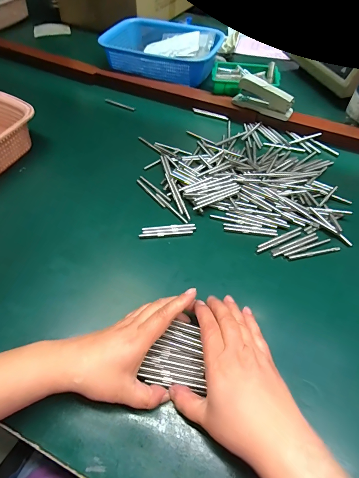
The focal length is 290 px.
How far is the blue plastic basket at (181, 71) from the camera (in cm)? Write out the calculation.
Edges: (97, 38), (214, 61)
Physical size ≈ 31.5 cm
Size in pixels = √((214 - 97)² + (61 - 38)²) = 119 px
Distance = focal length · physical size / size in pixels = 290 · 31.5 / 119 = 76.8 cm
